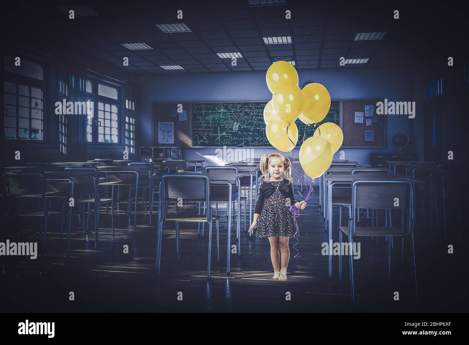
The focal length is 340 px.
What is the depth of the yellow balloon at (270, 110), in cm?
436.3
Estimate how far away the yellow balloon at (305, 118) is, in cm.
417.6
